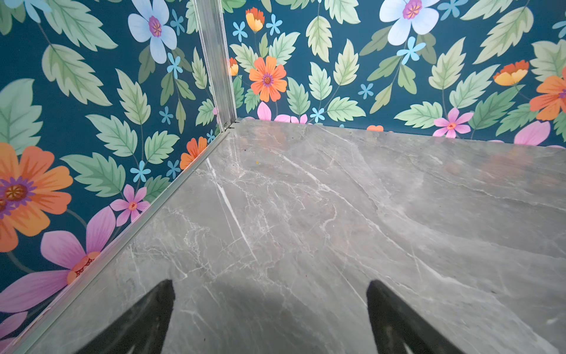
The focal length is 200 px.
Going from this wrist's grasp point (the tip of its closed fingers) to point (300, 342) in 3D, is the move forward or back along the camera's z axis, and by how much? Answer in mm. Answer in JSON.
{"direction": "forward", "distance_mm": 56}

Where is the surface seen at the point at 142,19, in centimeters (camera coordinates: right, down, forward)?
(-18.9, -22.0, 29.1)

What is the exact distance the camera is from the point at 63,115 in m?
0.221

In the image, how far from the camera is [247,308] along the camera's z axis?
16.9 centimetres

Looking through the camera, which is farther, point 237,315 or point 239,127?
point 239,127

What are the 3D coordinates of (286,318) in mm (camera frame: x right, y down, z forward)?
(12, 107, 162)

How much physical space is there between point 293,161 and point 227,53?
28.9 centimetres

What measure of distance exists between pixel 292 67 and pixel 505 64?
1.130 feet

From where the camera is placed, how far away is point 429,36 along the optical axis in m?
0.323

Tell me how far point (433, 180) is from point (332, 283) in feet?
0.707

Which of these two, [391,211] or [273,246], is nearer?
[273,246]

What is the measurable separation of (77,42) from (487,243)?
488 mm

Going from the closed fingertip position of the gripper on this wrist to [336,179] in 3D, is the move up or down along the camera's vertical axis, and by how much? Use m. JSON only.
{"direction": "up", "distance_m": 0.051}

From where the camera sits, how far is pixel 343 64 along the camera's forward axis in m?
0.379

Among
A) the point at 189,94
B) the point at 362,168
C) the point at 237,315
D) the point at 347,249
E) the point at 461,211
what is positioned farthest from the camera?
the point at 189,94

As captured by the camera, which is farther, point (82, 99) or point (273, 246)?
point (82, 99)

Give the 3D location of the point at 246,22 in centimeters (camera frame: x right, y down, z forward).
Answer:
(-4.9, -29.0, 39.2)

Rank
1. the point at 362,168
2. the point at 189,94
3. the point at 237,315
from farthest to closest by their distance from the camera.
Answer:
1. the point at 189,94
2. the point at 362,168
3. the point at 237,315

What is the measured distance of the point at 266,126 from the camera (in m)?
0.427

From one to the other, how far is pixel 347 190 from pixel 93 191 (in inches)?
13.26

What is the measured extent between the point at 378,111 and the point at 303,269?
355mm

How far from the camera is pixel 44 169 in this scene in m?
0.212

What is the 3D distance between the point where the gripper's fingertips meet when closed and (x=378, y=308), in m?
0.048

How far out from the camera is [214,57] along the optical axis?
0.429m

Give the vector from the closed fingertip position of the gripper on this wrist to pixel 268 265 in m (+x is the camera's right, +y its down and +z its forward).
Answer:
(-0.002, 0.029, 0.103)

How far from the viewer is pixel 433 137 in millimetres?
364

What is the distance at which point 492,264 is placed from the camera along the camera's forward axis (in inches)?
7.36
